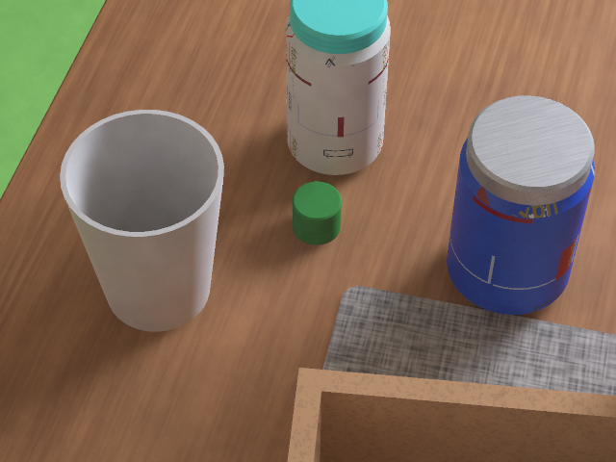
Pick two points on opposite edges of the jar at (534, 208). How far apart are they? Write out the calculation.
True span ~ 7.0 cm
Opposite edges: (455, 189), (582, 220)
Apparent span = sqrt((582 - 455)**2 + (220 - 189)**2) = 131 px
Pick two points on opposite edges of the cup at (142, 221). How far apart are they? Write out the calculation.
True span ~ 8.2 cm
Opposite edges: (84, 246), (221, 189)
Apparent span = sqrt((221 - 84)**2 + (246 - 189)**2) = 148 px
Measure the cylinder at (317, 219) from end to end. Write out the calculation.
True span ~ 3.7 cm
Opposite edges: (317, 182), (317, 244)
Apparent span = 244 - 182 = 62 px
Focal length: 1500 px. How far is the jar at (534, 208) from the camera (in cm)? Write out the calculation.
Distance = focal length * true span / apparent span = 1500 * 7.0 / 131 = 80.2 cm
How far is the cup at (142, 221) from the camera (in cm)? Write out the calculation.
Distance = focal length * true span / apparent span = 1500 * 8.2 / 148 = 83.1 cm
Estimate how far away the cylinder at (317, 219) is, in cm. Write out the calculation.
Distance = focal length * true span / apparent span = 1500 * 3.7 / 62 = 89.5 cm
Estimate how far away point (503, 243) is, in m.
0.808
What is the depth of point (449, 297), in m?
0.875
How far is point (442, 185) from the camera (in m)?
0.925
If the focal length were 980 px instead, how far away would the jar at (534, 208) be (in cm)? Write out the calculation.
Distance = focal length * true span / apparent span = 980 * 7.0 / 131 = 52.4 cm
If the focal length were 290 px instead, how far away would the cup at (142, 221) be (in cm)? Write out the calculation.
Distance = focal length * true span / apparent span = 290 * 8.2 / 148 = 16.1 cm
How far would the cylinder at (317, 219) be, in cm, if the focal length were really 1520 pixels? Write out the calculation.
Distance = focal length * true span / apparent span = 1520 * 3.7 / 62 = 90.7 cm
